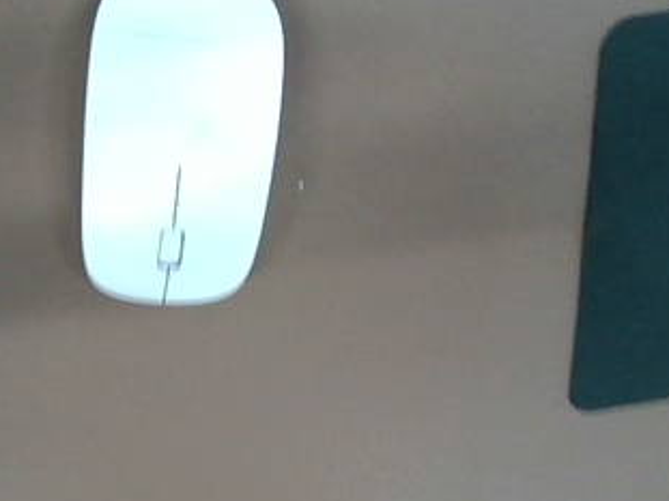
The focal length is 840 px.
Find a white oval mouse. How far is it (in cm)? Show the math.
Position in the image: (188, 50)
Endpoints: (85, 124), (273, 142)
Apparent span = √((273 − 85)² + (142 − 124)²) = 189 px
True span ≈ 5.8 cm
Distance from the camera = focal length × true span ÷ apparent span = 840 × 5.8 ÷ 189 = 25.8 cm
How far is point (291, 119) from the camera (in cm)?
27.4
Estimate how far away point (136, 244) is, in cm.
27.4
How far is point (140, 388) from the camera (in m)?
0.315
